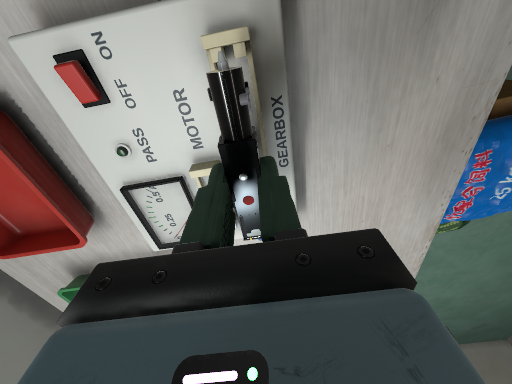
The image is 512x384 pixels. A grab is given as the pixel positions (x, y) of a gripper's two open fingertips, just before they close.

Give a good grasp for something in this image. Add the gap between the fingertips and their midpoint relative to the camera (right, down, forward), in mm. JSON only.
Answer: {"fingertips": [[59, 88], [105, 76]], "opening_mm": 40, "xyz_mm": [-136, -86, 163]}

